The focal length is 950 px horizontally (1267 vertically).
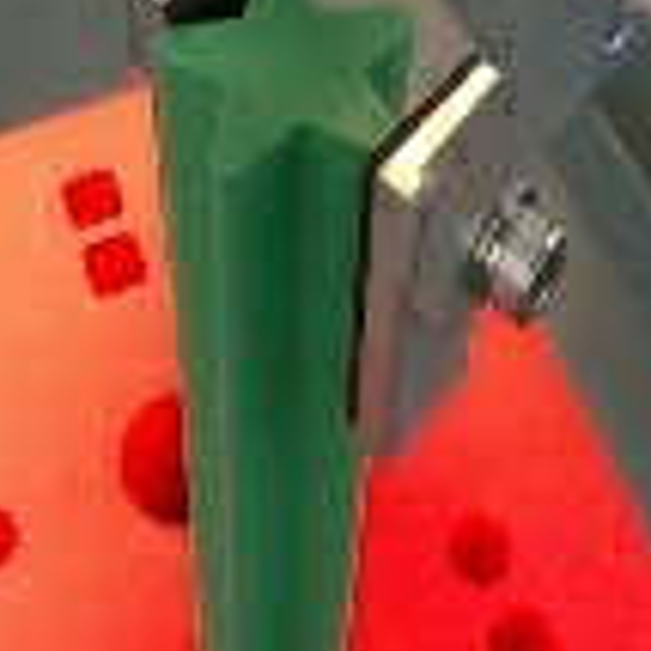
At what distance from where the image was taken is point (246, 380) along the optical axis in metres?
0.137

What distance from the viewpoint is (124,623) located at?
9.70 inches

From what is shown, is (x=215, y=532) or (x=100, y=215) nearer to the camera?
(x=215, y=532)

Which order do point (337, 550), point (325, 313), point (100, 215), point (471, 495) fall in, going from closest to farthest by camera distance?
point (325, 313)
point (337, 550)
point (471, 495)
point (100, 215)

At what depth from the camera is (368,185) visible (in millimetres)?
114

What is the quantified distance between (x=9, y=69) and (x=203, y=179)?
12.97 inches

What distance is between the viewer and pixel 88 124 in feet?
1.110

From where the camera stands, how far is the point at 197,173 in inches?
5.12

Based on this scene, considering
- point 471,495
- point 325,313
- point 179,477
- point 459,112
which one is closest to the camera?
point 459,112

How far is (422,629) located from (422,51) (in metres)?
0.249

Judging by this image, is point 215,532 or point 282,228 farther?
point 215,532

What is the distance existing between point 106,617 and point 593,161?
0.878 feet

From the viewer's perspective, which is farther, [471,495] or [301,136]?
[471,495]

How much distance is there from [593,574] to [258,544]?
136 mm

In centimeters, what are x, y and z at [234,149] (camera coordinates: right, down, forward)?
(-1.1, -1.5, 11.5)

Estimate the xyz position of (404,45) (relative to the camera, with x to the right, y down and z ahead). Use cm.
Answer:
(1.0, -2.8, 13.3)

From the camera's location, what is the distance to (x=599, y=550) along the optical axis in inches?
10.58

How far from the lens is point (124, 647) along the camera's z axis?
0.798 ft

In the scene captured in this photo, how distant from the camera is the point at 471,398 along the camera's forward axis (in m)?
0.292

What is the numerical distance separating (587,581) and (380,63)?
0.553ft

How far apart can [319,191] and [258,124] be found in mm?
11

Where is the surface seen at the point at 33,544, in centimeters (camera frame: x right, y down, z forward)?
(-8.1, 4.5, 25.6)

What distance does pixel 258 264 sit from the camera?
125 mm
